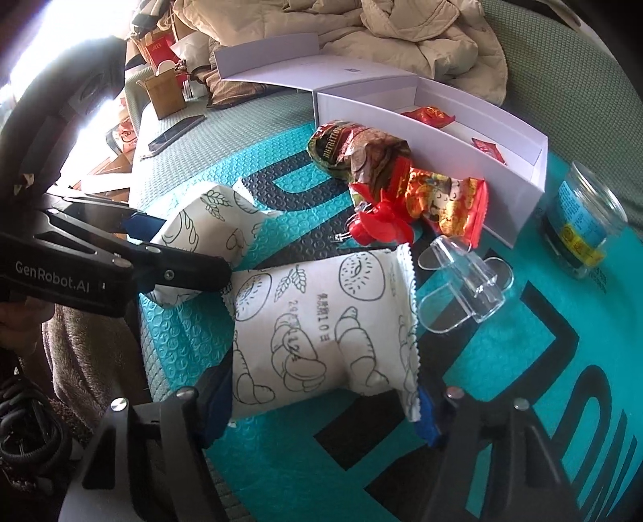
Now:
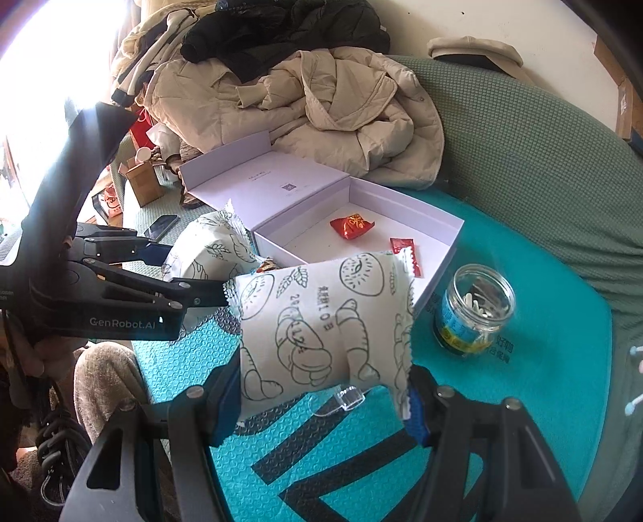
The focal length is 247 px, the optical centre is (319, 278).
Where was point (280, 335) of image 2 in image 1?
moved
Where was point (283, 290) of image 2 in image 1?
moved
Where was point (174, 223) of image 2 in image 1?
[197, 123]
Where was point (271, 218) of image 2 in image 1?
[333, 86]
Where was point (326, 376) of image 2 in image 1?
moved
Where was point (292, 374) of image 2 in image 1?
moved
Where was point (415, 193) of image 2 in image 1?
hidden
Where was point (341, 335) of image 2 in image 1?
moved
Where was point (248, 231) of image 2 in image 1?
[307, 92]
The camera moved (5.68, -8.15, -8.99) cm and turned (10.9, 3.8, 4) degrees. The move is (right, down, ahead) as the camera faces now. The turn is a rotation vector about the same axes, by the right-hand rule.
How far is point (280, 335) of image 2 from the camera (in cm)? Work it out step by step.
Match in image 1: it moved, so can't triangulate
Depth by eye ≈ 8.7 cm
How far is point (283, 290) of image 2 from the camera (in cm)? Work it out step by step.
Match in image 1: it moved, so can't triangulate
Depth by eye ≈ 9.8 cm
